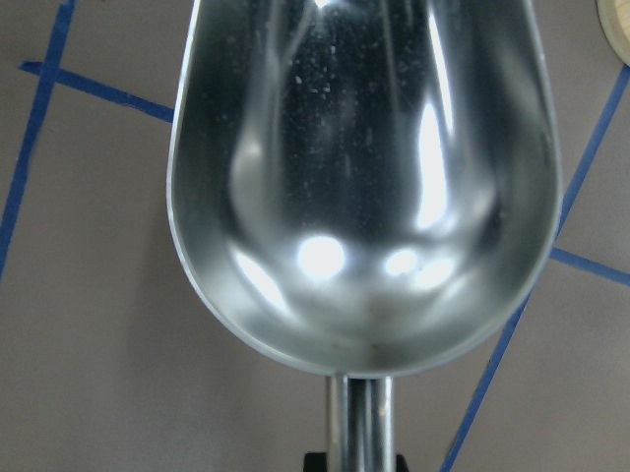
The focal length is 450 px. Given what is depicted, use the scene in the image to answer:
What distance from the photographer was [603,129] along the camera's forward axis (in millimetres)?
367

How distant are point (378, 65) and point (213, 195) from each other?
6.9 cm

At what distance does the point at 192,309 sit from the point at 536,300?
0.948ft

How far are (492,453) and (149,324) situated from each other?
329 millimetres

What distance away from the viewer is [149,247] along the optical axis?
0.341m

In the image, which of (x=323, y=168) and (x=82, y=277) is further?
(x=82, y=277)

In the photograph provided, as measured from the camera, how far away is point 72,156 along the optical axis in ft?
1.054

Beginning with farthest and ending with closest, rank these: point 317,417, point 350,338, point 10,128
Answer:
point 317,417 > point 10,128 > point 350,338

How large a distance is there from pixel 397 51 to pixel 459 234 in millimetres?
64

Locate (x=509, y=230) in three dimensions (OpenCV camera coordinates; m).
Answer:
(0.058, -0.001, 0.138)

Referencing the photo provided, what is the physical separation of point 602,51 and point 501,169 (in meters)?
0.293

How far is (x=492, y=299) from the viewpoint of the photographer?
130mm

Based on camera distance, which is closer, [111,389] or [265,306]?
[265,306]

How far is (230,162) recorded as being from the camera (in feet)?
0.483

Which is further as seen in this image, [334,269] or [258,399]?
[258,399]

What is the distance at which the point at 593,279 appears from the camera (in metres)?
0.395

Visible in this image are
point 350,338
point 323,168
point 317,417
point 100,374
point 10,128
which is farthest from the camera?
point 317,417

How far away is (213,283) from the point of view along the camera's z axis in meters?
0.129

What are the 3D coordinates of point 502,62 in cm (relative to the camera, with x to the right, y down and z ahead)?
(6.1, -5.7, 15.0)

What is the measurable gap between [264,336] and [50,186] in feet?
0.897

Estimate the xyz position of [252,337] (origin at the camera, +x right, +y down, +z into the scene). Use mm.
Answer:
(-17, 28, 122)

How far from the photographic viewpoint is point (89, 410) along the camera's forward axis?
0.361 m

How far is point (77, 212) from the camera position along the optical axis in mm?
329
